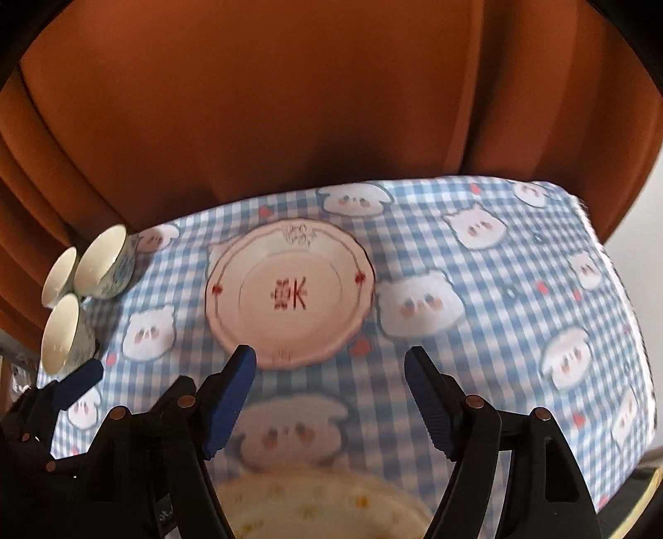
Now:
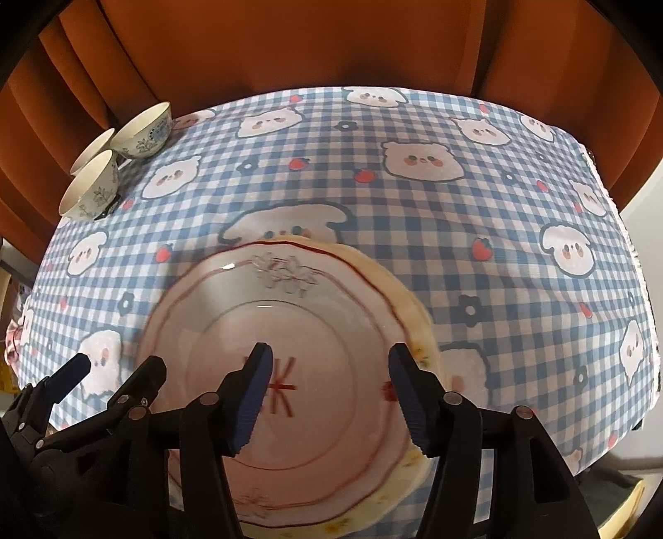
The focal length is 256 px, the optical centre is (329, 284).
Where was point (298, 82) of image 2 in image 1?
[266, 188]
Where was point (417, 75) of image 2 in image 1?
[401, 160]
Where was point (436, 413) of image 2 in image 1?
on the gripper
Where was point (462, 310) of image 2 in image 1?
hidden
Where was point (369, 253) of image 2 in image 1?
[374, 445]
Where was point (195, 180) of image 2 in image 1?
[175, 347]
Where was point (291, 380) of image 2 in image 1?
out of view
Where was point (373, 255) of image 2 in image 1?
[378, 447]
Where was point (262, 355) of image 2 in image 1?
on the gripper
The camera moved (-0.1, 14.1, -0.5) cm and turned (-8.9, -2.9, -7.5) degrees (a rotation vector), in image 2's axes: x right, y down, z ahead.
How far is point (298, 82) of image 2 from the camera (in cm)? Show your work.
In image 1: (266, 188)
Lens distortion: too large to triangulate
Depth by eye ≈ 34.5 cm
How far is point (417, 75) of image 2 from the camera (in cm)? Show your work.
In image 1: (401, 160)
Lens distortion: too large to triangulate
Depth by eye ≈ 30.9 cm
